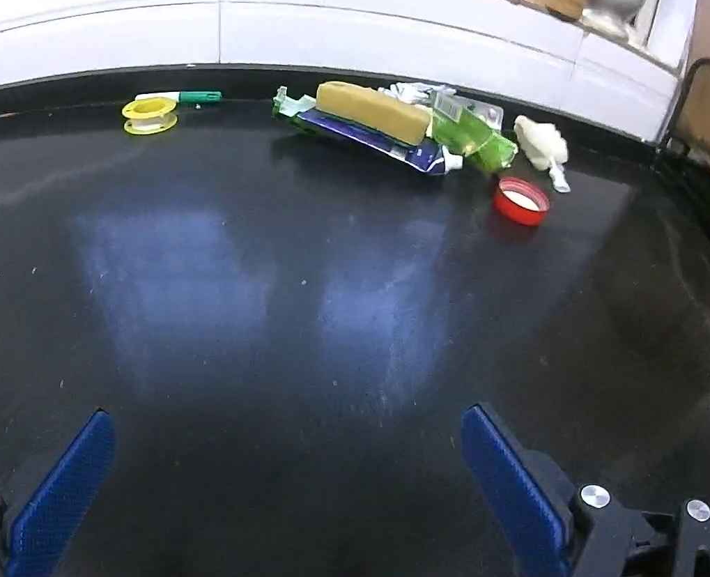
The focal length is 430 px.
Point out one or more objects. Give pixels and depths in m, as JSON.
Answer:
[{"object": "blue tube", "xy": [387, 149], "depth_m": 0.355}, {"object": "green wrapper", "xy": [474, 140], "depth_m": 0.384}, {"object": "sponge", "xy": [372, 111], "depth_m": 0.347}, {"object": "yellow spool", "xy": [149, 115], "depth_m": 0.353}, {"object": "counter", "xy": [212, 289], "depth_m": 0.244}, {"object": "red lid", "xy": [523, 199], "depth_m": 0.359}]

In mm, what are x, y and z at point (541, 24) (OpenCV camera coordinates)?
(242, -317, 418)

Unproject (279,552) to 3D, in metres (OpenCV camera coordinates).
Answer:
(-0.028, 0.111, 0.153)

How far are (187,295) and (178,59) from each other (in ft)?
1.063

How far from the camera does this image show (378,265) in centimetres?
28.4

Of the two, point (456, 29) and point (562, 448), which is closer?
point (562, 448)

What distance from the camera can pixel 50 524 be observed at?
0.061 metres

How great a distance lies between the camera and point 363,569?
0.155 m

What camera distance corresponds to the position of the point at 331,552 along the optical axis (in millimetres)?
157

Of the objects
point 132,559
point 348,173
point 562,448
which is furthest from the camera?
point 348,173

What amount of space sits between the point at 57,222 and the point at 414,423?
0.917 ft

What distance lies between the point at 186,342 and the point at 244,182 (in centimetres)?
15.7

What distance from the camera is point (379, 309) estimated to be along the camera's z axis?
25.7 cm

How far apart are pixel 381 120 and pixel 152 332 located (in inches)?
10.02

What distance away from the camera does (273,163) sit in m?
0.350

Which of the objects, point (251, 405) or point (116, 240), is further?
point (116, 240)

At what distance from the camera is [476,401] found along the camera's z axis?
22.4 centimetres

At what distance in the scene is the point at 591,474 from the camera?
202 mm
